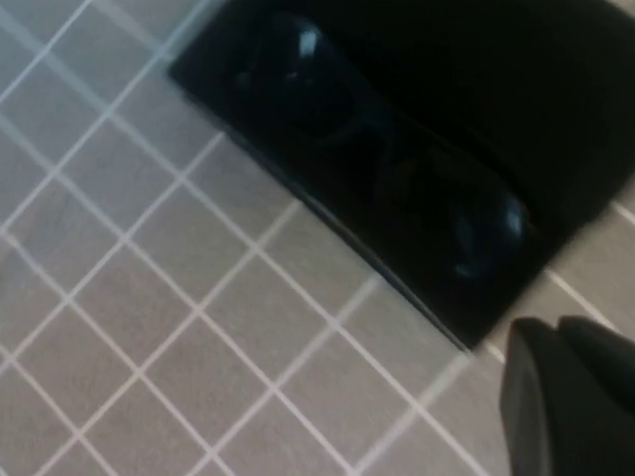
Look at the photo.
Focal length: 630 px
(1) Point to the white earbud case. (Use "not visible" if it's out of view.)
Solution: not visible
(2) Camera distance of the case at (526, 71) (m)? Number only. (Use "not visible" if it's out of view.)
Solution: 0.24
